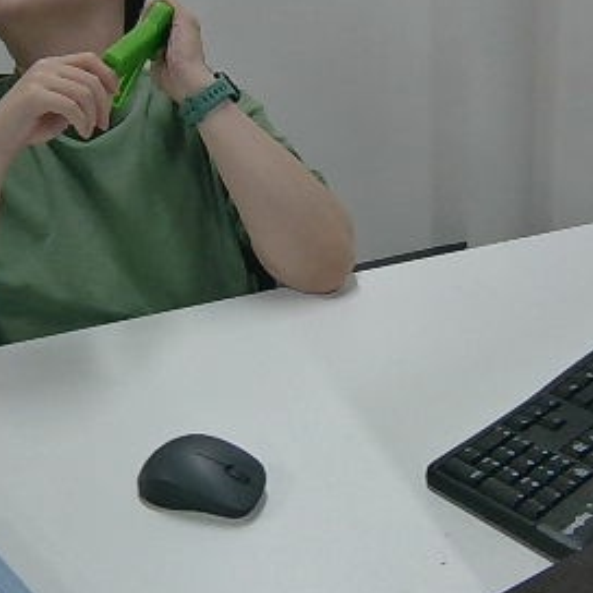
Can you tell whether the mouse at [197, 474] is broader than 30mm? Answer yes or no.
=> Yes
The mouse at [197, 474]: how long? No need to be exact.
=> 10cm
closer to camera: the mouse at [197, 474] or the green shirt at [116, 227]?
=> The mouse
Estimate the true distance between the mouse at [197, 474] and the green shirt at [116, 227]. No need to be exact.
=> 41cm
